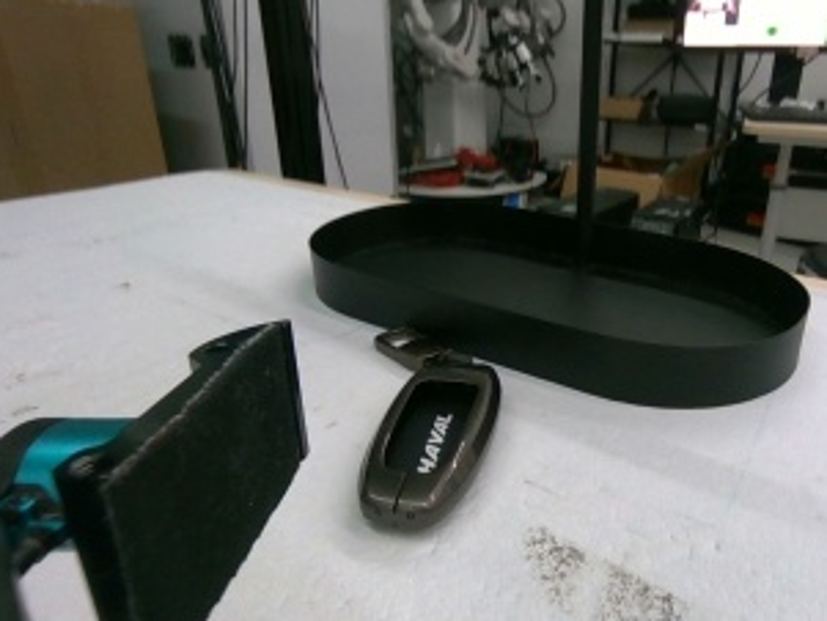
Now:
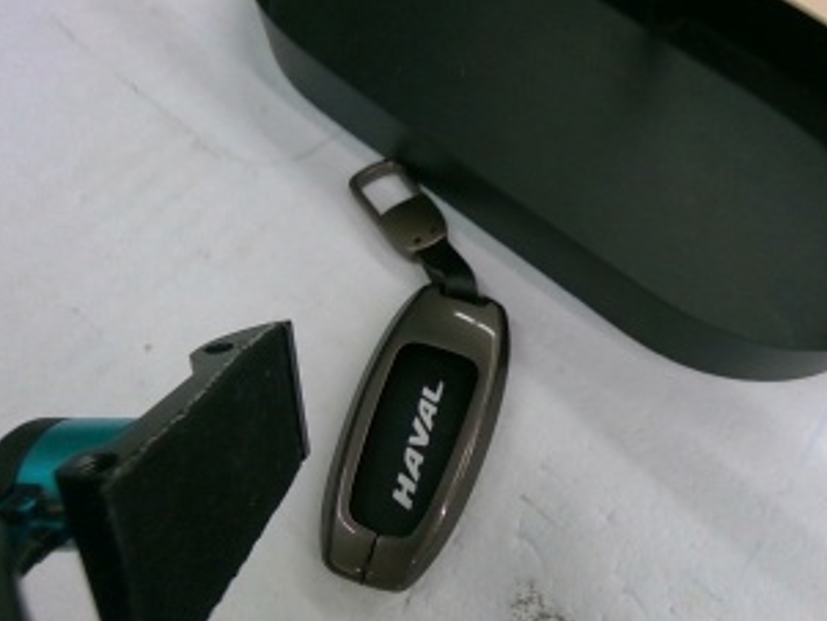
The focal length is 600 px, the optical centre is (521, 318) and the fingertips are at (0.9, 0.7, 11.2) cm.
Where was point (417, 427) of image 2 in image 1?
[434, 434]
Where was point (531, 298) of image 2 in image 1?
[515, 383]
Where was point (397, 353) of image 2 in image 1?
[413, 388]
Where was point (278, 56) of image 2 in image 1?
[322, 291]
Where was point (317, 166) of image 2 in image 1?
[351, 340]
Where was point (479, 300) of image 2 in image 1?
[475, 366]
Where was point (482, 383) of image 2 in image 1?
[481, 395]
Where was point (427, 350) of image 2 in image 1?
[437, 387]
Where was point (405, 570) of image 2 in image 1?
[430, 494]
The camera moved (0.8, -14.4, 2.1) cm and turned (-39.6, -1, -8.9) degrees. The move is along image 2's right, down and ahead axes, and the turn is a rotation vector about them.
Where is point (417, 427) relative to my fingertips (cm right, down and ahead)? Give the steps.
Same point in image 1: (434, 434)
Lens distortion: small
Without the rotation = (434, 434) rotated by (39.6, 1, 8.9) degrees = (452, -25)
Parallax in y = -25 - 427 = -452 px
Pixels from centre = -25 - 318 = -343 px
Depth = (focal length * move down - pixels from centre * move ahead) / parallax = (600 * (-14.4) - (-343) * 2.1) / (-452) = (-8640 - (-720.3)) / (-452) = -7919.7 / (-452) = 17.5 cm
Right of the camera = (x - centre x) * depth / focal length = (417 - 521) * 17.5 / 600 = -3.0 cm
Down from the camera = (y - centre y) * depth / focal length = (427 - 318) * 17.5 / 600 = 3.2 cm
Offset = (right, down, depth) - fingertips = (-3.0, 3.2, 17.5) - (0.9, 0.7, 11.2) = (-3.9, 2.5, 6.3) cm
Between the fingers? no
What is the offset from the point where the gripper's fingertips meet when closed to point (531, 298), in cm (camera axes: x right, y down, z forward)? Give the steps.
Same point in image 1: (515, 383)
Lens distortion: small
Without the rotation = (515, 383) rotated by (39.6, 1, 8.9) degrees = (552, -77)
Parallax in y = -77 - 298 = -375 px
Pixels from centre = -77 - 318 = -395 px
Depth = (focal length * move down - pixels from centre * move ahead) / parallax = (600 * (-14.4) - (-395) * 2.1) / (-375) = (-8640 - (-829.5)) / (-375) = -7810.5 / (-375) = 20.8 cm
Right of the camera = (x - centre x) * depth / focal length = (531 - 521) * 20.8 / 600 = 0.3 cm
Down from the camera = (y - centre y) * depth / focal length = (298 - 318) * 20.8 / 600 = -0.7 cm
Offset = (right, down, depth) - fingertips = (0.3, -0.7, 20.8) - (0.9, 0.7, 11.2) = (-0.6, -1.4, 9.6) cm
Between the fingers? no
